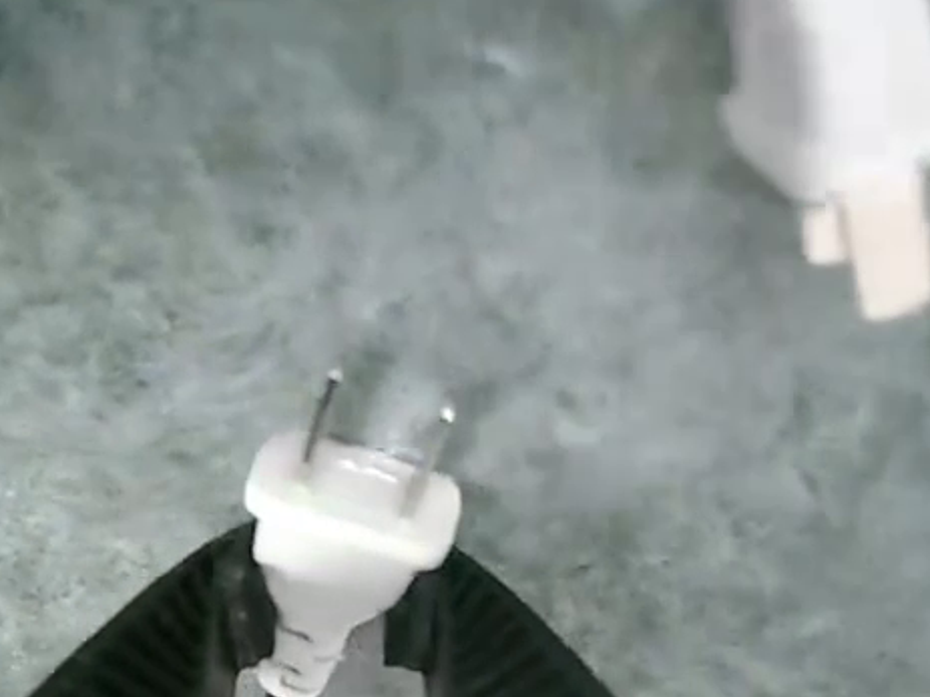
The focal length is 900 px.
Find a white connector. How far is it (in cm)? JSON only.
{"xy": [356, 521], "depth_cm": 10.4}
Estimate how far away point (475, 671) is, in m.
0.10
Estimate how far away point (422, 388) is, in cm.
9.9
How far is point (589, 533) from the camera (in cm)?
10.9
